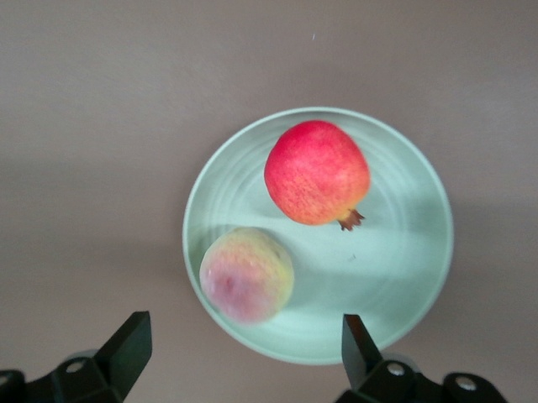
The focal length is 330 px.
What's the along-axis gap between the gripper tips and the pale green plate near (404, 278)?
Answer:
12.4 cm
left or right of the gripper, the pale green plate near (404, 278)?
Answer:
right
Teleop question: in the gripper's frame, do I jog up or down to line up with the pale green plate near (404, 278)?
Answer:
down
